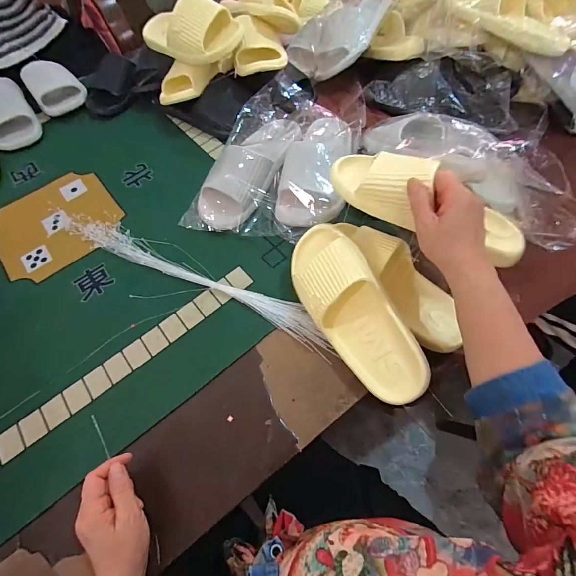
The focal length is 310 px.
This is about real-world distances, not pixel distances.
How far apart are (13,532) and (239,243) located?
46.6cm

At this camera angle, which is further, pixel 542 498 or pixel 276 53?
pixel 276 53

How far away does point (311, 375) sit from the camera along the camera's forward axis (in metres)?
0.42

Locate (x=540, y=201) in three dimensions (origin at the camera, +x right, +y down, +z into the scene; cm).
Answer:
(36.6, -12.4, 46.3)

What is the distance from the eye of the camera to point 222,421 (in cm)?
40.1

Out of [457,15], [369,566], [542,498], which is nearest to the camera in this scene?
[369,566]

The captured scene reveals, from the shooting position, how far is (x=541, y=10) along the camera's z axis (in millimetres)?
579

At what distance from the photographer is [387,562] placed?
0.638 feet

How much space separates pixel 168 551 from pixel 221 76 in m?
0.79

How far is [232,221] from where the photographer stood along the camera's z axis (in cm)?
52.6

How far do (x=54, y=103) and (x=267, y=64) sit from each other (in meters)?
0.54

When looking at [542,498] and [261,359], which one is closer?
[542,498]

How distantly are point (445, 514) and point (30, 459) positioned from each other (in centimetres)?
85.6

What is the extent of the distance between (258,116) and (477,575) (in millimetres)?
715

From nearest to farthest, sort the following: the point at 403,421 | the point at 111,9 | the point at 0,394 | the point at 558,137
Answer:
1. the point at 0,394
2. the point at 558,137
3. the point at 403,421
4. the point at 111,9

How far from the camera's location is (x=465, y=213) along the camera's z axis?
318 mm

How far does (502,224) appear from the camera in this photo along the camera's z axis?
0.41 meters

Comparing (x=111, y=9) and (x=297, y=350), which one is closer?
(x=297, y=350)

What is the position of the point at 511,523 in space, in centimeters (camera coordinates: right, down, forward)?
(18.7, 19.8, 26.1)

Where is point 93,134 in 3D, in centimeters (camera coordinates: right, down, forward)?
(-45.4, -35.6, 73.7)

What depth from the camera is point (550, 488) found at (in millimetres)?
225

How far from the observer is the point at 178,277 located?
19.93 inches

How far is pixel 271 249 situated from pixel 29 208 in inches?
19.41
